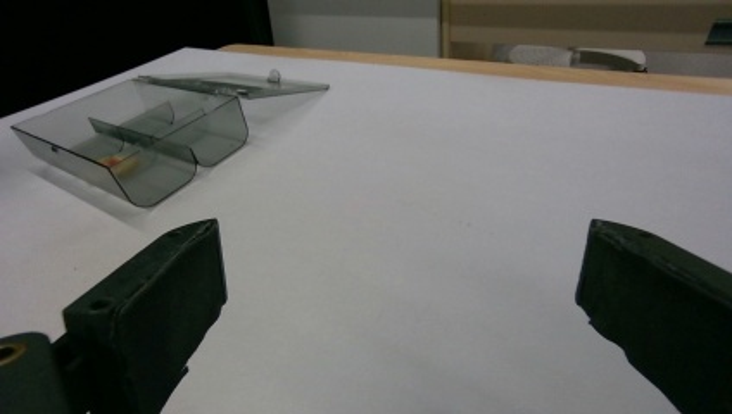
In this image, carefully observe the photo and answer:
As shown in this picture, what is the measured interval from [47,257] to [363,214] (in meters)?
0.221

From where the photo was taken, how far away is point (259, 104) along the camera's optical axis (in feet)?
1.408

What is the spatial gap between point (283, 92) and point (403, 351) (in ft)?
0.958

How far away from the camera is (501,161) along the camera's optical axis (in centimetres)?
28.1

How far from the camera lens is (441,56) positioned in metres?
1.493

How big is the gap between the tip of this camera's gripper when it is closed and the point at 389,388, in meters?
0.086

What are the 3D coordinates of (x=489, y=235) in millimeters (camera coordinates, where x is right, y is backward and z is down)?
(74, -223, 17)

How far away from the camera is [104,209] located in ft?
0.973

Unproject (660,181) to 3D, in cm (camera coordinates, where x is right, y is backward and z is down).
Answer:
(19.1, -24.1, -1.6)

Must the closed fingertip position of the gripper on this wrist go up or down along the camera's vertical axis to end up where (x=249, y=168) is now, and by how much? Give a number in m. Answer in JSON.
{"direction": "up", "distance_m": 0.039}

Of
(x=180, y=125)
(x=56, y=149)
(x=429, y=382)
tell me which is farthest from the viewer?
(x=180, y=125)

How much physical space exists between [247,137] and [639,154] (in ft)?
1.078

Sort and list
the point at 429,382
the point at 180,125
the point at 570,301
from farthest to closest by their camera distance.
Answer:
the point at 180,125 > the point at 570,301 > the point at 429,382

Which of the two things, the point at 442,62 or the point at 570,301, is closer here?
the point at 570,301

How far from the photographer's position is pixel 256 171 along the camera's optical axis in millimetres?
313

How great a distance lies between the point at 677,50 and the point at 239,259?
4.871 ft

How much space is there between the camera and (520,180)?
0.261 m

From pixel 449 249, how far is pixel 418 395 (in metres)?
0.087

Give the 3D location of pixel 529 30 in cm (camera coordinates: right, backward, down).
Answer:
(57.0, -129.8, -61.5)

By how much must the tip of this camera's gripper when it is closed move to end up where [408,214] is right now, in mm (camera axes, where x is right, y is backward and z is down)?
(19, -134, -1)

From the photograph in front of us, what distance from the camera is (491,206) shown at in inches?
9.57

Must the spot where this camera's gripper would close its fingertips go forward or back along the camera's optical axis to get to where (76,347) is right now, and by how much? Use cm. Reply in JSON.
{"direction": "back", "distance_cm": 5.5}

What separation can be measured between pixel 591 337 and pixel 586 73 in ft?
1.231

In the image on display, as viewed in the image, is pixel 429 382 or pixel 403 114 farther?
pixel 403 114

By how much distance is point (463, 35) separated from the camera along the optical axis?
4.619 feet

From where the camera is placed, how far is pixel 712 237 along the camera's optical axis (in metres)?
0.201

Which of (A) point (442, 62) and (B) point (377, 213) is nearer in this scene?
(B) point (377, 213)
